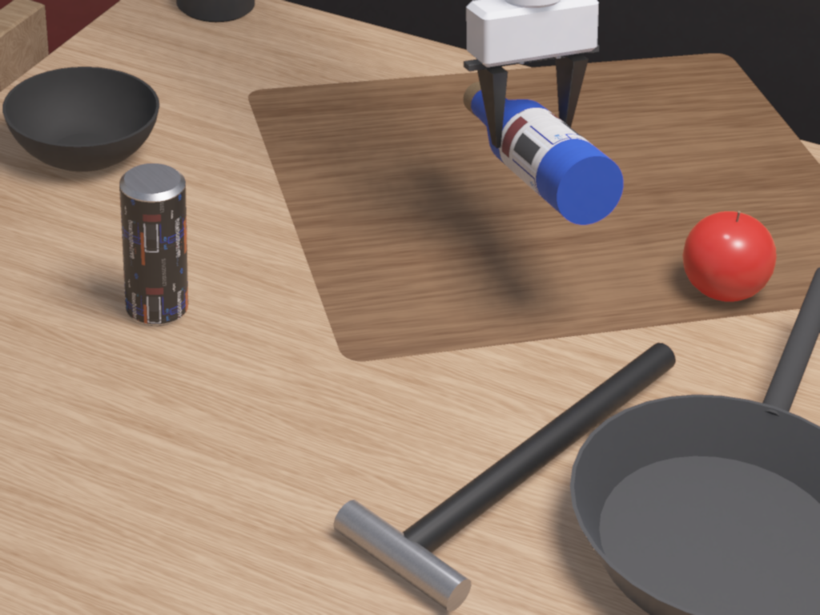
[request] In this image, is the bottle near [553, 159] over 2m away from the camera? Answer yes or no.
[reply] no
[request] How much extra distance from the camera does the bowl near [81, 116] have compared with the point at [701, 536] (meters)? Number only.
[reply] 0.39
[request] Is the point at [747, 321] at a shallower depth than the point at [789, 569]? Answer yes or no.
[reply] no
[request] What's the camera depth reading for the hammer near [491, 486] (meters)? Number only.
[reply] 1.25
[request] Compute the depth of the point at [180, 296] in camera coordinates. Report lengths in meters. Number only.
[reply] 1.40
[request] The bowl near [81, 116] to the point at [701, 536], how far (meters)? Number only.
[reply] 0.76
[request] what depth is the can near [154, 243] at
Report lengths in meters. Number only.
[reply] 1.35
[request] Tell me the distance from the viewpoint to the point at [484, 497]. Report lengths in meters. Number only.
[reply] 1.24
